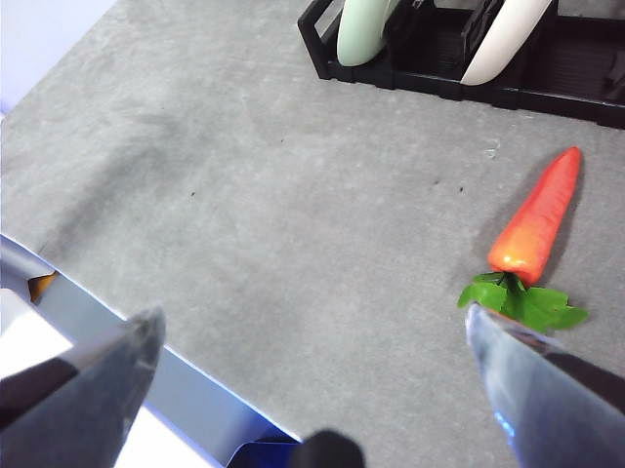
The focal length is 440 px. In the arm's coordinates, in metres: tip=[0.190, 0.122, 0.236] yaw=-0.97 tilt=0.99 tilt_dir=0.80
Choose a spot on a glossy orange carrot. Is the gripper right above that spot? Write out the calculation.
Glossy orange carrot: pixel (521, 249)
Where the gripper would land: (406, 442)
Error right in the image ≈ 0.101 m
Error up in the image ≈ 0.120 m
Image right, in the arm's axes = (cos(yaw), sin(yaw)) = (cos(-0.97), sin(-0.97)) = (0.565, -0.825)
Image up, in the arm's axes = (-sin(yaw), cos(yaw)) = (0.825, 0.565)
Move = error right · image right + error up · image up = 0.101 · (0.565, -0.825) + 0.120 · (0.825, 0.565) = (0.156, -0.016) m
New position = tip + move = (0.190, 0.122) + (0.156, -0.016) = (0.346, 0.106) m
Distance to move = √(0.156² + (-0.016)²) = 0.157 m
Lined up (within 0.02 m)? 0.157 ≥ 0.02, so no
